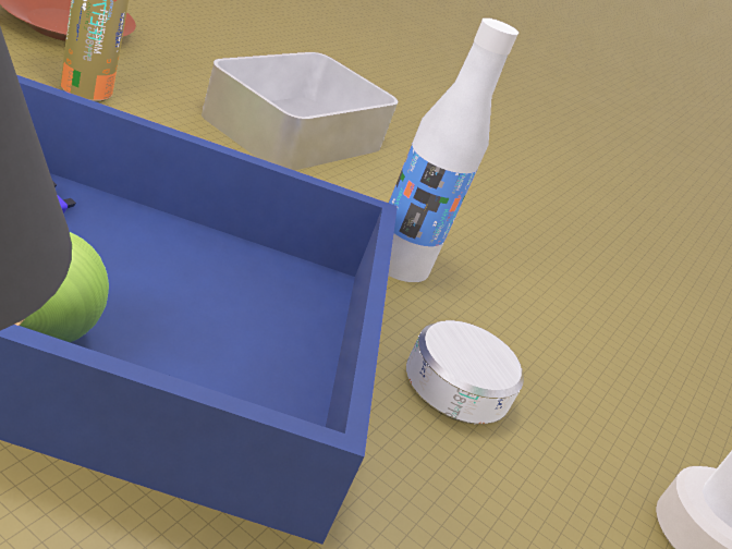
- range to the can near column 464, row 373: 0.597 m
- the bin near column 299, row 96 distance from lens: 1.012 m
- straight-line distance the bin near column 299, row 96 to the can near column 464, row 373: 0.531 m
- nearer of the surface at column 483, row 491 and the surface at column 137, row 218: the surface at column 483, row 491
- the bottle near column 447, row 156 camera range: 0.677 m
